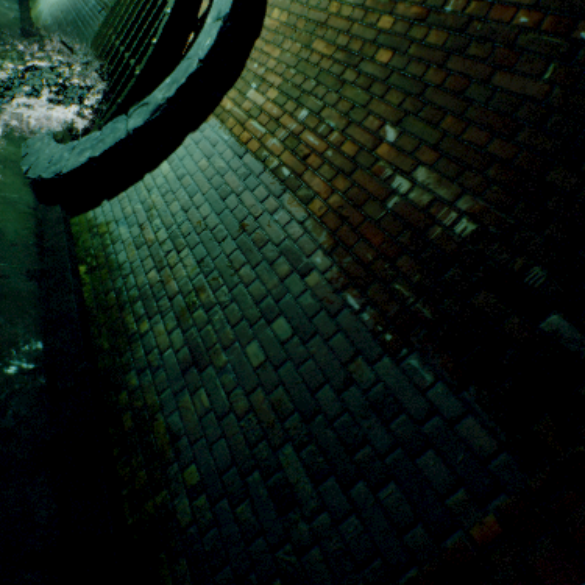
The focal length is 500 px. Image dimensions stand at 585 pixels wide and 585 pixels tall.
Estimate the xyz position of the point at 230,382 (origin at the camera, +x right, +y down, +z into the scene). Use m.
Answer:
(-0.32, 0.44, 2.55)

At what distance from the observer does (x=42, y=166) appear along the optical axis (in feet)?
15.7

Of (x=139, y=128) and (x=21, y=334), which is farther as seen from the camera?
(x=139, y=128)

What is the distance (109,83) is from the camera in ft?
16.5

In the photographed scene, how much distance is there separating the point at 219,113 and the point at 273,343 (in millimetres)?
2265

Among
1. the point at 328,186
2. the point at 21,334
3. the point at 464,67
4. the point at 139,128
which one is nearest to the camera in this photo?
the point at 464,67

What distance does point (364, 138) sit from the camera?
2.79 metres

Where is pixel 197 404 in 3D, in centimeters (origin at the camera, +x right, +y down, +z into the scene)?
(-49, 56, 260)

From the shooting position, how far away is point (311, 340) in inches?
94.6

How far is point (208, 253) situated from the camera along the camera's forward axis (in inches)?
123

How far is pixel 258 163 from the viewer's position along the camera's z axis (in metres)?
3.28

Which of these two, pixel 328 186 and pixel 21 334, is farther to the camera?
pixel 21 334

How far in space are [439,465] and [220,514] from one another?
954 millimetres

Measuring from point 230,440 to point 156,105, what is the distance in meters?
2.90

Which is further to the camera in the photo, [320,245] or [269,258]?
[269,258]

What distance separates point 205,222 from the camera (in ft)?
10.8

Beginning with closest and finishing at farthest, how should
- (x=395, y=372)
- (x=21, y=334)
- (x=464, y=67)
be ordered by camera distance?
(x=395, y=372)
(x=464, y=67)
(x=21, y=334)

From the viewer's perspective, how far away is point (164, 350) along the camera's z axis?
2.92 meters

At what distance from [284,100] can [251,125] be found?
30 cm

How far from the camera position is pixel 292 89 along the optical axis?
3.42m

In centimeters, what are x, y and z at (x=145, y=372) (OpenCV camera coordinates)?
(-86, 45, 292)

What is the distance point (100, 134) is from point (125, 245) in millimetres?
1354

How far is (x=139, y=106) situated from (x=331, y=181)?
2336 millimetres
